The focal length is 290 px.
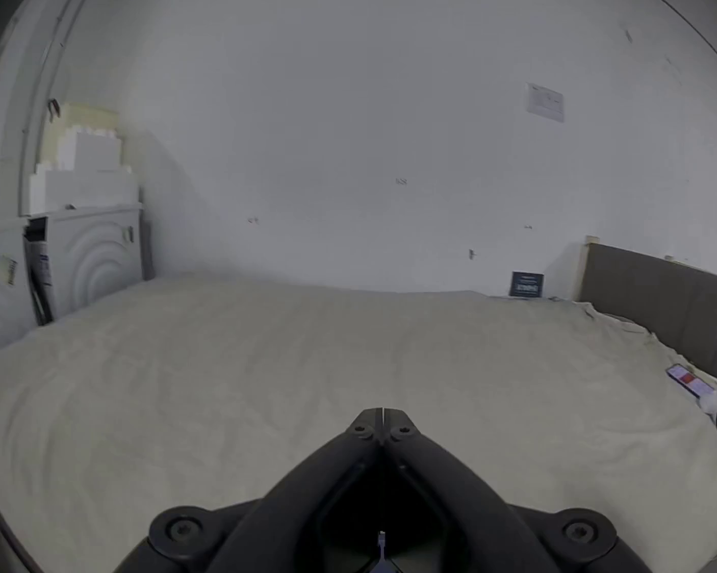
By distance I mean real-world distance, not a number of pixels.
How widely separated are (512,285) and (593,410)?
0.894 meters

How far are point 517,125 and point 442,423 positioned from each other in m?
1.274

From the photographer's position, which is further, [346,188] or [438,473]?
[346,188]

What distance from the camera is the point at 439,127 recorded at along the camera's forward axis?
1.079m

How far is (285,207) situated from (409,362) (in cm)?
89.4

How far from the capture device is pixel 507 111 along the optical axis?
102.7 centimetres

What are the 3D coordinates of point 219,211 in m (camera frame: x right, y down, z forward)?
(-0.654, -0.346, 1.229)

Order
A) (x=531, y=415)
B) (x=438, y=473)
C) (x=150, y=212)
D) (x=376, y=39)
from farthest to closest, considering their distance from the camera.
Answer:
(x=150, y=212) → (x=376, y=39) → (x=531, y=415) → (x=438, y=473)

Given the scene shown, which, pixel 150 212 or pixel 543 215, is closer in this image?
pixel 543 215

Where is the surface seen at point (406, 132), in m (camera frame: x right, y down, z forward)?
(0.193, -0.653, 1.096)

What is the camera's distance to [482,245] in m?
1.192

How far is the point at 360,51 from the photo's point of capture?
39.61 inches

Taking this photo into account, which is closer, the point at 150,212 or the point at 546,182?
the point at 546,182

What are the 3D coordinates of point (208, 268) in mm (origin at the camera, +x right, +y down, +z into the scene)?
(-731, -86, 1297)

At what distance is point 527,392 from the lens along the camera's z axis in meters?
0.493

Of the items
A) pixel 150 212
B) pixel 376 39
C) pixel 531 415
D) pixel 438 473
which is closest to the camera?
pixel 438 473

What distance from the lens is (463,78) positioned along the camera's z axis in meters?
1.006

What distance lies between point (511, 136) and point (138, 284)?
5.677 feet

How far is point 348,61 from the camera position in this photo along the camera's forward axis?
102.4 cm

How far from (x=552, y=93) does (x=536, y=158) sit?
0.377 metres

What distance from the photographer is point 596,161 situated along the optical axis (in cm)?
103.1

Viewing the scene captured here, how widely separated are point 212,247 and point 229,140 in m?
0.509

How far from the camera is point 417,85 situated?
1.036m
